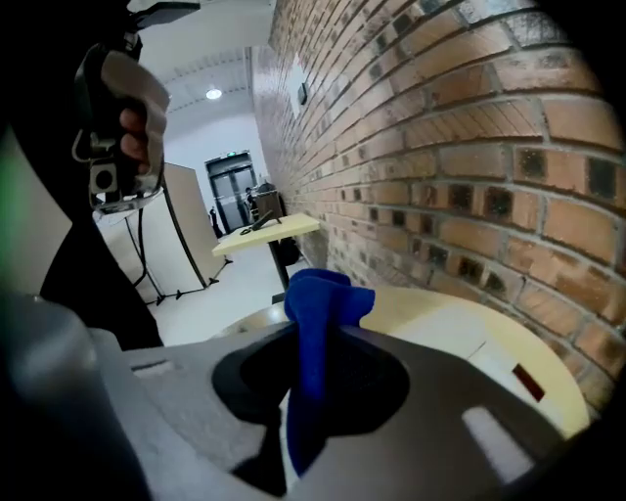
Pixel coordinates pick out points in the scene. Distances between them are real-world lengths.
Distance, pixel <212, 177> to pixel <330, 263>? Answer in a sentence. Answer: The estimated distance from pixel <330, 263> to pixel <212, 177> is 18.9 ft.
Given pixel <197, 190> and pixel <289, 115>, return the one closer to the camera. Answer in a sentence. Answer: When pixel <197, 190> and pixel <289, 115> are compared by distance to the camera, the closer is pixel <289, 115>.
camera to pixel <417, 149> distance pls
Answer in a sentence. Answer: Looking through the camera, pixel <417, 149> is about 0.7 ft away.
